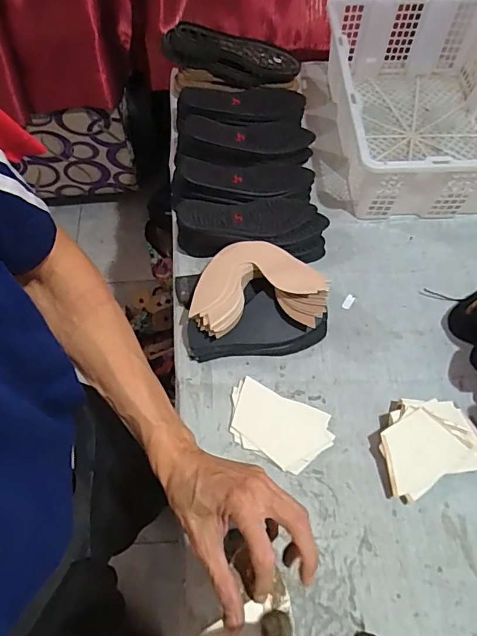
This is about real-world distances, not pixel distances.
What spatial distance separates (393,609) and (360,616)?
0.038 meters

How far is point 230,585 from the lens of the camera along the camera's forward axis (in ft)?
1.369

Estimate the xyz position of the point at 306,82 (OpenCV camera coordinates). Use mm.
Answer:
(150, -528, 1005)

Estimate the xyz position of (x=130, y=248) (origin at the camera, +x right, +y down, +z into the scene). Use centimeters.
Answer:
(-41.4, -26.9, 174.9)

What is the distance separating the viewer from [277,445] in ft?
2.158

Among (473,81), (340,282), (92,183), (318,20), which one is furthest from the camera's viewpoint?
(92,183)

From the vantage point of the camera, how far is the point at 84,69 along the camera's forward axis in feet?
3.820

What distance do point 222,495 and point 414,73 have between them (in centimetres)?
99.8

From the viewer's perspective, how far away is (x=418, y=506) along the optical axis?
2.108 feet

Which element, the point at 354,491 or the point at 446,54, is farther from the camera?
the point at 446,54

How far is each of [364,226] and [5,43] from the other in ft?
3.184

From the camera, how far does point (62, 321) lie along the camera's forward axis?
0.436m

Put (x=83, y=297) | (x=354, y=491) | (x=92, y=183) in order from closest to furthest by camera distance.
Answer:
(x=83, y=297) → (x=354, y=491) → (x=92, y=183)

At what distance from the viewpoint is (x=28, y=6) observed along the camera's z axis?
106.9 centimetres

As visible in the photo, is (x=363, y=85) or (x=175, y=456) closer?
(x=175, y=456)

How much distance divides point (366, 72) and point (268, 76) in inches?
9.11

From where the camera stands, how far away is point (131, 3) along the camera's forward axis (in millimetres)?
1146

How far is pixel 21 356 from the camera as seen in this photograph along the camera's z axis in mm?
319

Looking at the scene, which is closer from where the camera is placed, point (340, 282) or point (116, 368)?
point (116, 368)

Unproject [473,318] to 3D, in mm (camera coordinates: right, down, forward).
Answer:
(336, -5, 701)

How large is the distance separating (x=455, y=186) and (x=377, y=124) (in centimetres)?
27.1

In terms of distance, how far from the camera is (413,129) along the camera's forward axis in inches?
36.89

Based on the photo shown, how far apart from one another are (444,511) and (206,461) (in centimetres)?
35.5
